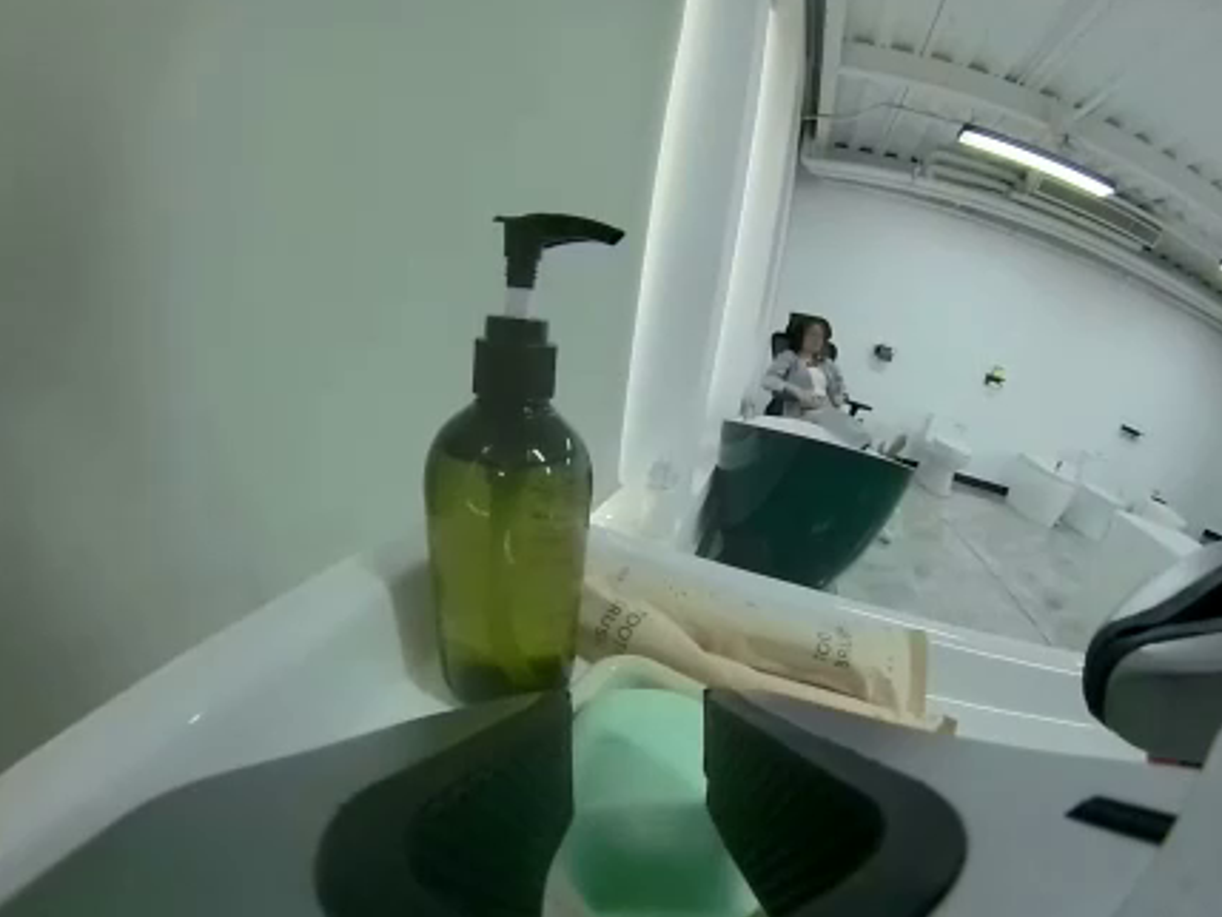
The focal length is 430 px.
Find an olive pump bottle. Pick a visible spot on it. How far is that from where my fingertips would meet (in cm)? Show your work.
Where the fingertips would meet: at (675, 680), depth ~ 11.0 cm
Olive pump bottle: at (511, 482), depth ~ 12.4 cm
Forward = object depth - fingertip depth = 12.4 - 11.0 = 1.4 cm
Right of the fingertips ~ -4.8 cm
Down from the fingertips ~ -5.3 cm
Straight-line distance = sqrt(forward**2 + right**2 + down**2) = sqrt(1.4**2 + (-4.8)**2 + (-5.3)**2) = 7.3 cm
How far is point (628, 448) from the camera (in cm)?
106.6
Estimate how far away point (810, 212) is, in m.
3.100
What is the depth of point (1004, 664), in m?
0.196
